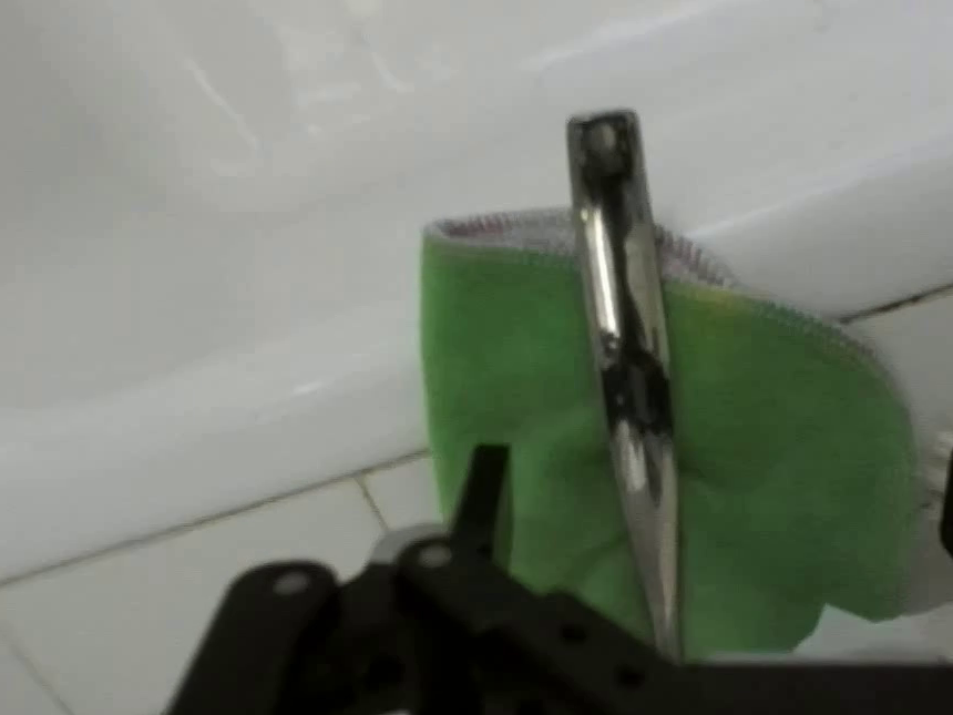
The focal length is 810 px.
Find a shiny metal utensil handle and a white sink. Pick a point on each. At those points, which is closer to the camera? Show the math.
Shiny metal utensil handle: at (628, 303), depth ~ 16.3 cm
White sink: at (141, 257), depth ~ 19.1 cm
Depths: 16.3 < 19.1
Closer to the camera: shiny metal utensil handle
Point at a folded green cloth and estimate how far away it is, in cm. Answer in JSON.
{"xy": [784, 457], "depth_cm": 18.3}
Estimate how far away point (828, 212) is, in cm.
17.0
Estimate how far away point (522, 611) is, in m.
0.096
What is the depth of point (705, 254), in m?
0.171
